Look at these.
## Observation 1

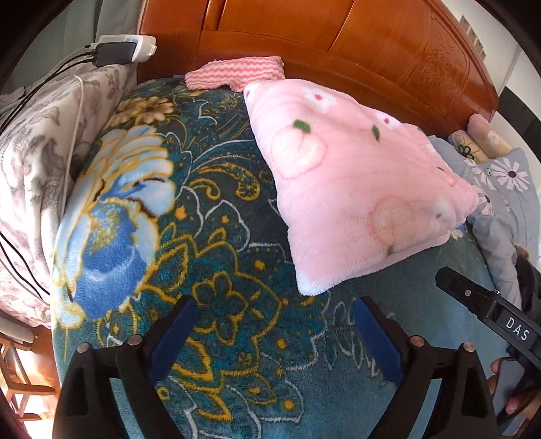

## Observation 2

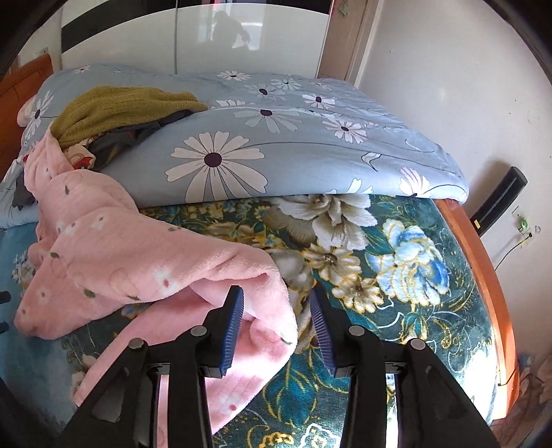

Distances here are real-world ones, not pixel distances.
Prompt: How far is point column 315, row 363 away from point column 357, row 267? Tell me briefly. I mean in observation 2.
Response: About 16.4 cm apart.

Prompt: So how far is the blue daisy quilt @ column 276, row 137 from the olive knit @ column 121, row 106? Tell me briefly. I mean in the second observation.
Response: Straight line: 36.9 cm.

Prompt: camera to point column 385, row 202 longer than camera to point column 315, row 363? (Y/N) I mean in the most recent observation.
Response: Y

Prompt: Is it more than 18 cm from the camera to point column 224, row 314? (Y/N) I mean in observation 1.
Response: N

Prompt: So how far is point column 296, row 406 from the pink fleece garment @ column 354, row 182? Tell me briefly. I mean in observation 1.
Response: About 14.3 cm apart.

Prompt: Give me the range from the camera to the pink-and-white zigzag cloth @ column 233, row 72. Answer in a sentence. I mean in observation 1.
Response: I'd estimate 28.7 cm.

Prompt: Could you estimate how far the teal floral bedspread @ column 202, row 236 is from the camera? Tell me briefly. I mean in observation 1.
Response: Somewhere near 14.2 cm.

